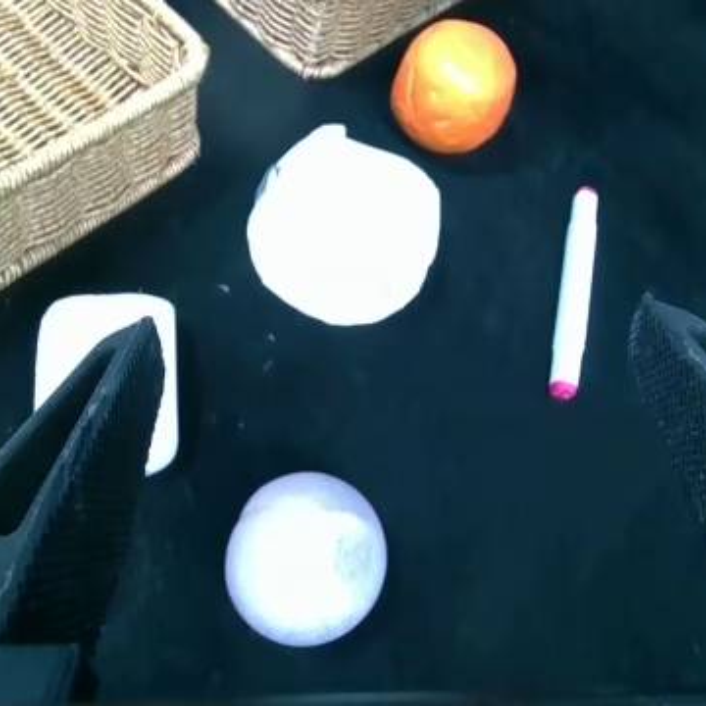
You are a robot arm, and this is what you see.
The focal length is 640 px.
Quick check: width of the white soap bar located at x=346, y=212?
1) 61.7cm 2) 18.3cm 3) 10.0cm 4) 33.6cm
3
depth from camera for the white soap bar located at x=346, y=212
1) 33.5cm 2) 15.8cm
1
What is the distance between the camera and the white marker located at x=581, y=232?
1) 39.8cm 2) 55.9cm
1
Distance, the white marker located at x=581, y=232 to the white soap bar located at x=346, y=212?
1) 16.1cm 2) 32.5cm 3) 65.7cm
1
